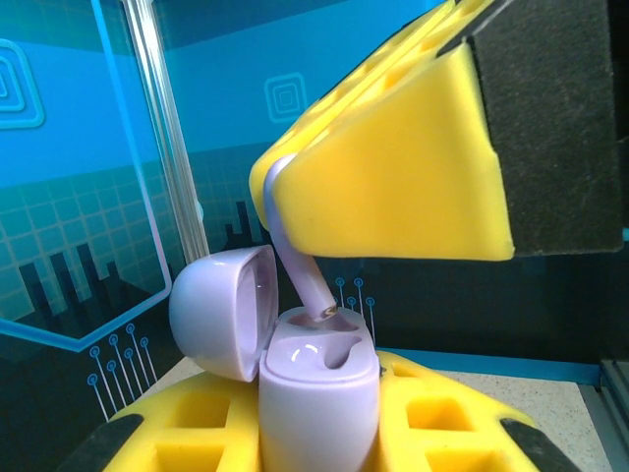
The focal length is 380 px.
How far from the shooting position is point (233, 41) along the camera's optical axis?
0.664 m

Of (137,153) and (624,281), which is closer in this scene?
(624,281)

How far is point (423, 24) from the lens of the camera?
89mm

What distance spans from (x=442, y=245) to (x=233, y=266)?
0.034 m

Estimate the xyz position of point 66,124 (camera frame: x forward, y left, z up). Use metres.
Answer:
(0.585, 0.383, 0.171)

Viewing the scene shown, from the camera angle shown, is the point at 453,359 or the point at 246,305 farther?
the point at 453,359

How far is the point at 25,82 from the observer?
20.99 inches

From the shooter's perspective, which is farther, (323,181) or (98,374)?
(98,374)

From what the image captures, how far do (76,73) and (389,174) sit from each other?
27.98 inches

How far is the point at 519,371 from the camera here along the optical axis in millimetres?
611

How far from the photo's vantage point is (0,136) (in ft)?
1.651

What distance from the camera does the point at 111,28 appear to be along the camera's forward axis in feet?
2.170

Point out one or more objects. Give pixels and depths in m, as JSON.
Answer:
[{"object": "lavender earbud", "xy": [300, 265], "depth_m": 0.073}, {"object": "lavender case", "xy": [316, 403], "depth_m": 0.053}]

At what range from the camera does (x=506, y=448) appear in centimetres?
5.3

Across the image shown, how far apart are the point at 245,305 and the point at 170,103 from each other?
2.518 ft

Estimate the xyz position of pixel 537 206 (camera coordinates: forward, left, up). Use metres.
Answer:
(0.062, -0.036, 0.005)

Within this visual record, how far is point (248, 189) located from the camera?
2.436ft

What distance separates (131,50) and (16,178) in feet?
1.062
